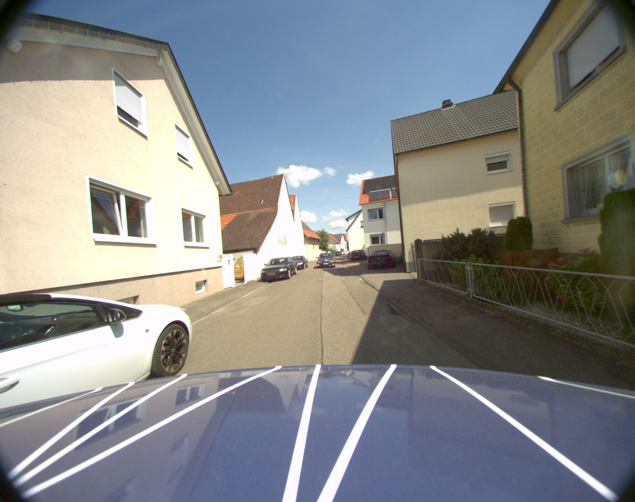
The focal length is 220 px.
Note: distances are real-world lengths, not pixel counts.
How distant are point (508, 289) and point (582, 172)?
3332 mm

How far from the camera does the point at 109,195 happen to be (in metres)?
5.44

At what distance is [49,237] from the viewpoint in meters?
4.05

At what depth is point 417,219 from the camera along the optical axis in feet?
39.4

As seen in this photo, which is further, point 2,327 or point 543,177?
point 543,177

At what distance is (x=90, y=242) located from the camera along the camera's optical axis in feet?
16.0

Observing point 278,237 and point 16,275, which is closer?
point 16,275

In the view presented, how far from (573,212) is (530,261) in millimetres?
1897

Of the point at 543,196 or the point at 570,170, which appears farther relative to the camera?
the point at 543,196

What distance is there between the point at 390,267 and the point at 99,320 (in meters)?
16.6

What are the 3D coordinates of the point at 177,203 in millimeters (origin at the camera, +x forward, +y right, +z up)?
(7809, -4937, 1742)

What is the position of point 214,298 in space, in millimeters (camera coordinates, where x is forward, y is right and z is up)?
(9623, -4515, -1939)

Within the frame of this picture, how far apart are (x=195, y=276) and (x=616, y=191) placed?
11806 mm

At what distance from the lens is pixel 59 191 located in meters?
4.26

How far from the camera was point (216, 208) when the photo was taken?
10770 millimetres

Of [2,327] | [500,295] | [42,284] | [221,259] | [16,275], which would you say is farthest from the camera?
[221,259]

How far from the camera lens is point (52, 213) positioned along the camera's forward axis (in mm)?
4131

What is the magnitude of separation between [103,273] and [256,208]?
1819cm

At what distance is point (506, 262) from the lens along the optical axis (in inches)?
217

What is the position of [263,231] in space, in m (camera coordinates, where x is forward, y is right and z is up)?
(17.56, -4.36, 1.76)

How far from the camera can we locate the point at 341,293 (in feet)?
28.8

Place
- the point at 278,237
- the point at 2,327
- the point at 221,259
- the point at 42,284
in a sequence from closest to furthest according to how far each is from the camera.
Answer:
the point at 2,327, the point at 42,284, the point at 221,259, the point at 278,237

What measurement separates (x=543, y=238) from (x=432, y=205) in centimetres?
568
